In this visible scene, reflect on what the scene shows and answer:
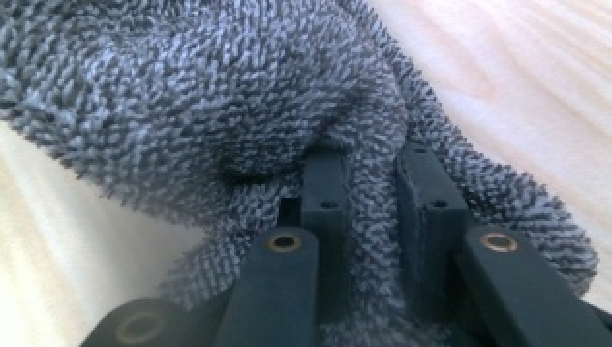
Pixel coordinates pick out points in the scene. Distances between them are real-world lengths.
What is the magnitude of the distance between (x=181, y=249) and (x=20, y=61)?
0.065 m

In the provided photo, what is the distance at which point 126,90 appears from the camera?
78 mm

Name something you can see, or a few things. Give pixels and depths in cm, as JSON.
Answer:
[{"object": "grey terry cloth", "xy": [181, 64], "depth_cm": 8.2}]

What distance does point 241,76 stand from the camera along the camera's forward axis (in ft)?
0.276

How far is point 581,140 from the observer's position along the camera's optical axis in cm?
11.9

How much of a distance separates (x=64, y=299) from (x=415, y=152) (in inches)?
4.19

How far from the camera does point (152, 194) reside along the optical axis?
0.277 ft

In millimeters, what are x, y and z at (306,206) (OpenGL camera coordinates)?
(0, -6, -74)

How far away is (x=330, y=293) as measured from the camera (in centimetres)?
7.4

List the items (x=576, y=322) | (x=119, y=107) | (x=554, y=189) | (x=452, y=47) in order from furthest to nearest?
(x=452, y=47)
(x=554, y=189)
(x=119, y=107)
(x=576, y=322)

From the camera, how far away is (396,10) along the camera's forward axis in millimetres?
151

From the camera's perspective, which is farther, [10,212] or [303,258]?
[10,212]

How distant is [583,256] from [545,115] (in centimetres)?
5.8

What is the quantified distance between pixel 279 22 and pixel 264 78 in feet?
0.044

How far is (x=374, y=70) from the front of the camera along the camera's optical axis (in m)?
0.096

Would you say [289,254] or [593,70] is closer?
[289,254]

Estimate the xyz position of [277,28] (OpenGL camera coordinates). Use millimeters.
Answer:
(-6, 31, -88)

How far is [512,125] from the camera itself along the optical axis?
12.5cm
